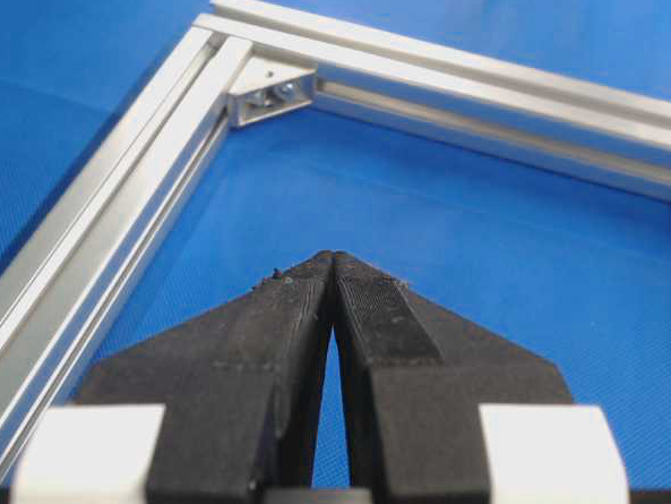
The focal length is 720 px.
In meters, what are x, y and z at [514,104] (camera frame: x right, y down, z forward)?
(0.073, -0.060, 0.294)

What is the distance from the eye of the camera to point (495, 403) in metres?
0.070

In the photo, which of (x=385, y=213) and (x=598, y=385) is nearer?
(x=598, y=385)

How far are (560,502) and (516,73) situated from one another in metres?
0.270

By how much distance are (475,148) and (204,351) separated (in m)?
0.244

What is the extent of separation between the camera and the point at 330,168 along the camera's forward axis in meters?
0.298

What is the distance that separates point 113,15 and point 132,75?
4.8cm

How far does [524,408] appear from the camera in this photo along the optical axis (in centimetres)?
6.9

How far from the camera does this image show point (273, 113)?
0.305m

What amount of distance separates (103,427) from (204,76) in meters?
0.237

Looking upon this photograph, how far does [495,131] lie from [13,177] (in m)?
0.197

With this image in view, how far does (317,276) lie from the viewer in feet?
0.435

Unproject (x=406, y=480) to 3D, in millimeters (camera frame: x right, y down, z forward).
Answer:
(6, 20, 62)

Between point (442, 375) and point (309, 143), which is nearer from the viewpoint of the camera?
point (442, 375)

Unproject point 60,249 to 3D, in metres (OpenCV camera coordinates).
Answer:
(-0.088, -0.001, 0.228)

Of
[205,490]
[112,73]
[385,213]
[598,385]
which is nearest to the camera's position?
[205,490]

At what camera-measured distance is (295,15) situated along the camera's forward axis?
31.5 cm

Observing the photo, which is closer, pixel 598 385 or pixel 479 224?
pixel 598 385

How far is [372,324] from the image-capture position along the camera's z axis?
9.7 centimetres

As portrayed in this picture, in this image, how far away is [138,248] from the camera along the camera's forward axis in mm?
249

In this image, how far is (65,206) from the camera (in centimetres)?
23.6

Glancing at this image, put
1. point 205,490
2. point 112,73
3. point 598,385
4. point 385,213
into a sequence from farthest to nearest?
1. point 112,73
2. point 385,213
3. point 598,385
4. point 205,490
